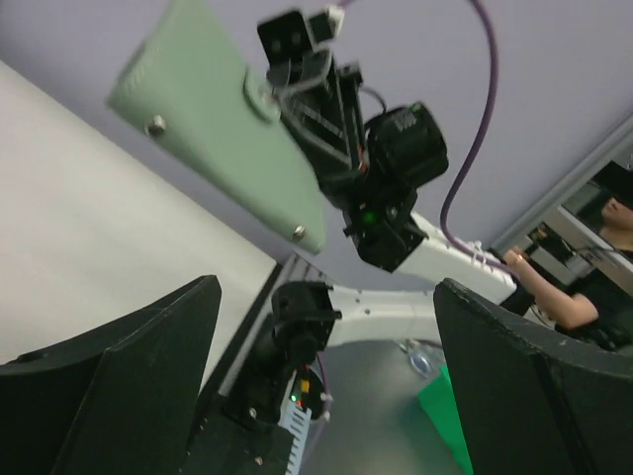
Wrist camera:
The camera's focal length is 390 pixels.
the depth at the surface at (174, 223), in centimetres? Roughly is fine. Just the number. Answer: 67
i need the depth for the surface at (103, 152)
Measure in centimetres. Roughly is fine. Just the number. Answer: 69
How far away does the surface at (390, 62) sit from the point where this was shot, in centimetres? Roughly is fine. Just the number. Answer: 65
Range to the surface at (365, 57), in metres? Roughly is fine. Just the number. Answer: 0.65
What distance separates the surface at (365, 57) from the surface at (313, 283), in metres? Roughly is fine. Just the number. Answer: 0.40
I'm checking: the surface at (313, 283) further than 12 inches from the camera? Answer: yep
